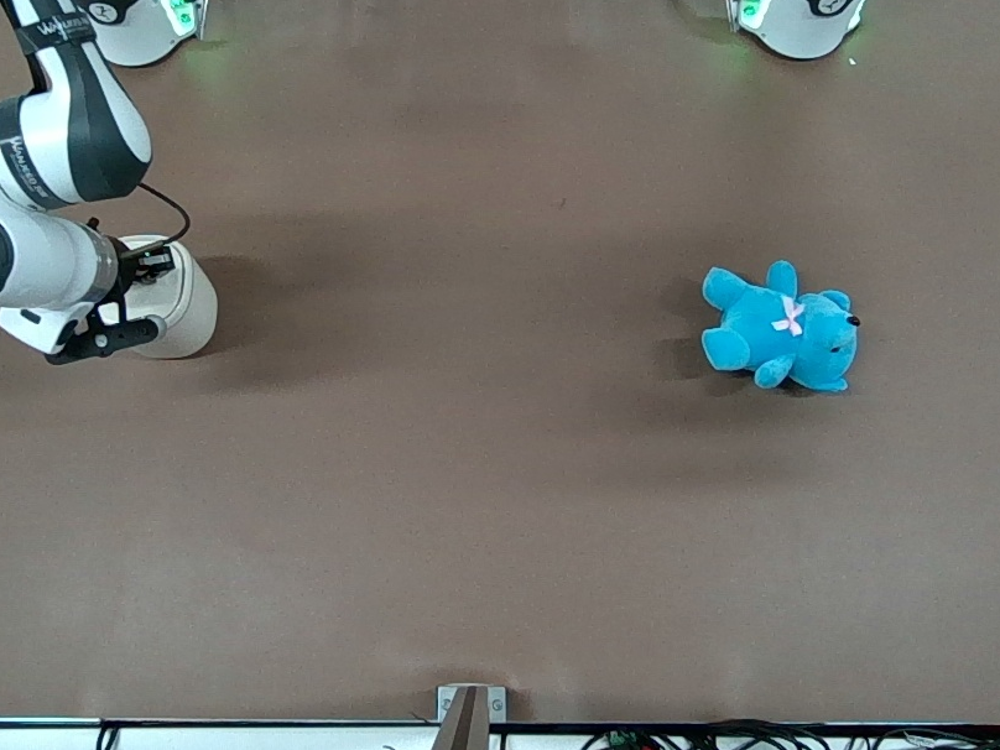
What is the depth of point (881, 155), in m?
1.210
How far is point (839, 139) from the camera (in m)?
1.218
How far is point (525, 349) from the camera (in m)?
1.121
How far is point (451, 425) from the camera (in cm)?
108.5
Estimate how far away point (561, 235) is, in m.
1.175
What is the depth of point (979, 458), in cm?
105.3
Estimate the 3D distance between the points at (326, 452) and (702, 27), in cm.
88.7
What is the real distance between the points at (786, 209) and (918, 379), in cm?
29.2
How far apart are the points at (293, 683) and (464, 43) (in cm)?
94.3
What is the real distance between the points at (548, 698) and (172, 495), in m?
0.533
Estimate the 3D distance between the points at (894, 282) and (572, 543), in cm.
58.4
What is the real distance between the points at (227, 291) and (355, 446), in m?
0.294
